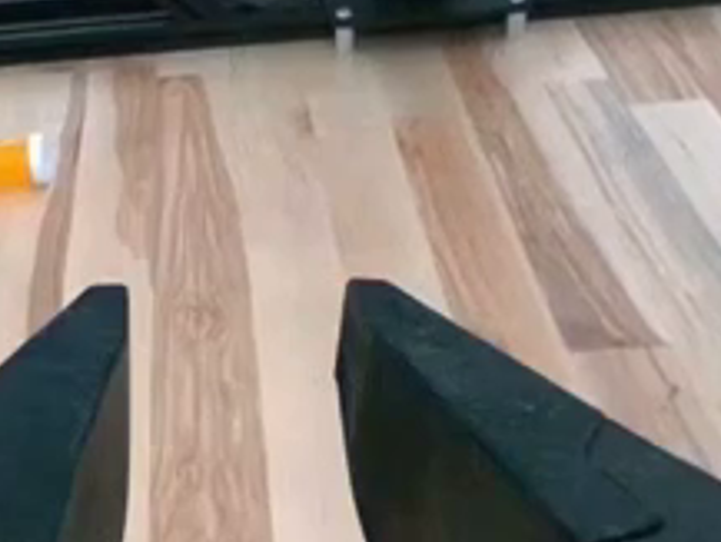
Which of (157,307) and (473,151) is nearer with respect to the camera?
(157,307)

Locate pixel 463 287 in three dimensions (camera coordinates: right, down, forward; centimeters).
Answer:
(4.5, 0.6, 52.1)

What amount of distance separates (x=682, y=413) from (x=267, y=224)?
0.21m

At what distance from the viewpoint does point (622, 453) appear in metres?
0.08

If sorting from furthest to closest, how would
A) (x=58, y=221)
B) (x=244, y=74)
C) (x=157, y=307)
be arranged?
(x=244, y=74), (x=58, y=221), (x=157, y=307)

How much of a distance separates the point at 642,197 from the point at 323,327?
184 mm

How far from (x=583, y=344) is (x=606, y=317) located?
2.1cm

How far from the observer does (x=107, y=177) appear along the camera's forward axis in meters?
0.58

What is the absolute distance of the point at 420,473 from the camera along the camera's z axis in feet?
0.28

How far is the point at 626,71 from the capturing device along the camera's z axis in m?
0.67

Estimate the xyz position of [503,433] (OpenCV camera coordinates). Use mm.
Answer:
(9, 11, 77)

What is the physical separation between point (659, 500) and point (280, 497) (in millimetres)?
366

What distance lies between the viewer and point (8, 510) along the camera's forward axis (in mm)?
61

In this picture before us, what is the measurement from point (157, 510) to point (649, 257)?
0.26 m

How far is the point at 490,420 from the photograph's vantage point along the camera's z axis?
0.08 meters

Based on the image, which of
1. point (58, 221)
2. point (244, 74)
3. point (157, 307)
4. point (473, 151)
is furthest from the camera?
point (244, 74)

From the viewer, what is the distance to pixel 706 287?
0.52 metres

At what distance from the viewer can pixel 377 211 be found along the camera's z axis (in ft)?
1.85

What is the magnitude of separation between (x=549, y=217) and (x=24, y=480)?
51.0cm

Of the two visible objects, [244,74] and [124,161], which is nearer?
[124,161]

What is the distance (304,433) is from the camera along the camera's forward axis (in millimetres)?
451

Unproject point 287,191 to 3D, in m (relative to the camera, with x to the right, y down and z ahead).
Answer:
(-0.040, -0.042, 0.574)

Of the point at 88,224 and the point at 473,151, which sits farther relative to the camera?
the point at 473,151
